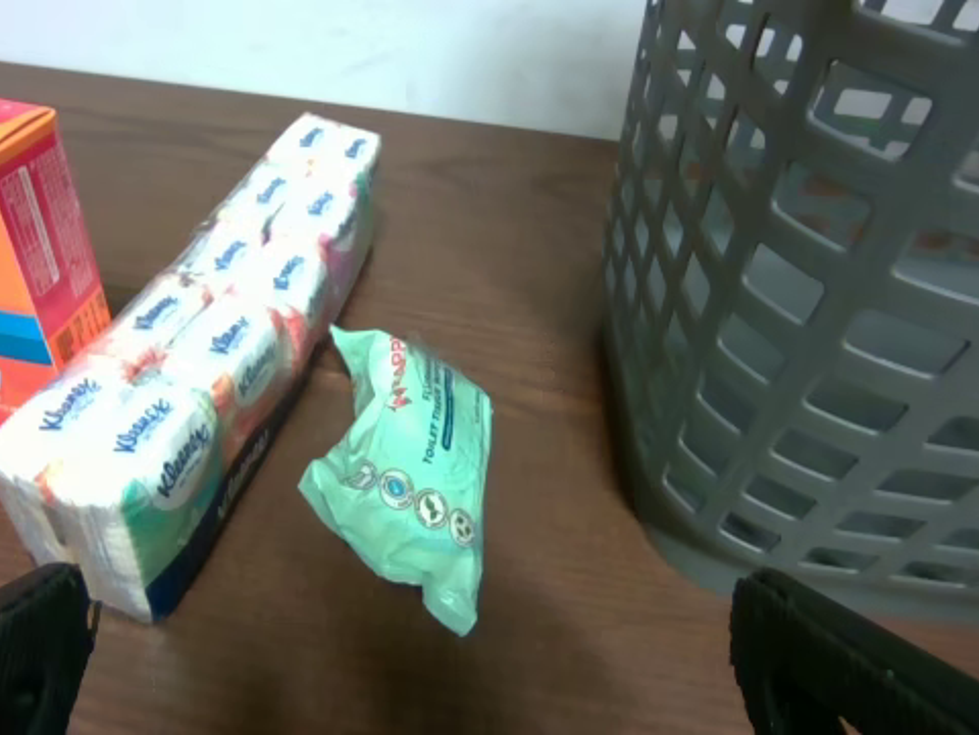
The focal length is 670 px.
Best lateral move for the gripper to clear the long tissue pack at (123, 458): right.
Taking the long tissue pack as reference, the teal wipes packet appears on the right side in the photo.
